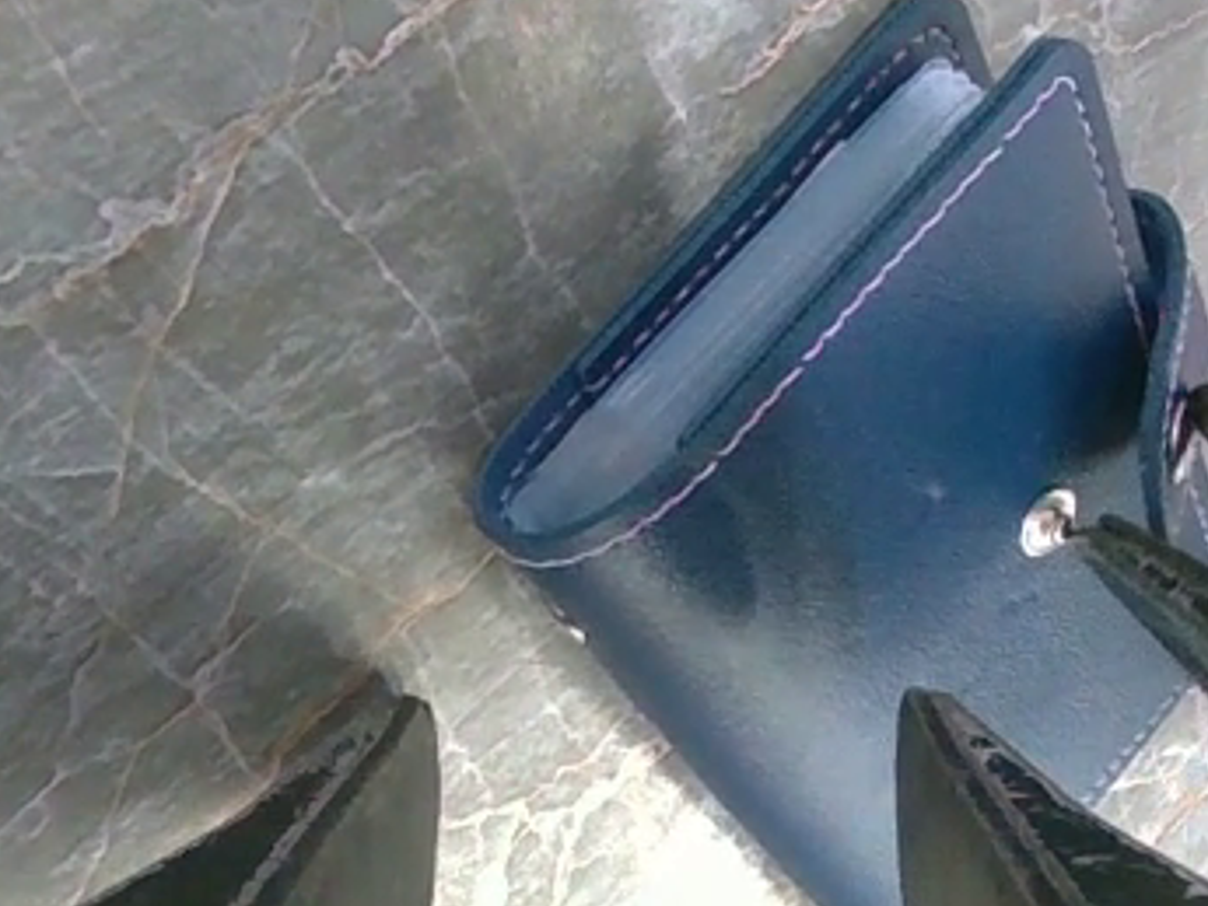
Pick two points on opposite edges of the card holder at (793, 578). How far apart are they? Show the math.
Actual size ≈ 8.0 cm
Edge pixels: (655, 726), (1178, 225)
Size in pixels = √((1178 - 655)² + (726 - 225)²) = 724 px
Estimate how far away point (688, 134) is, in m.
0.147
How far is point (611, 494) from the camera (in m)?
0.139
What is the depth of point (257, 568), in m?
0.134
